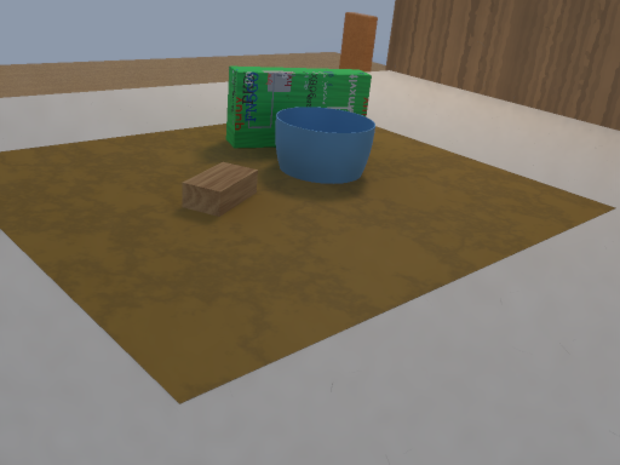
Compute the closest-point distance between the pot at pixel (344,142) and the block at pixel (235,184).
Approximately 5.9 centimetres
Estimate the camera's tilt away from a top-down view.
Approximately 66°
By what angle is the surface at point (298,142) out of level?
Approximately 87°
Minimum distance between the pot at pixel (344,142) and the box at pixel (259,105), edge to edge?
Approximately 2.8 centimetres
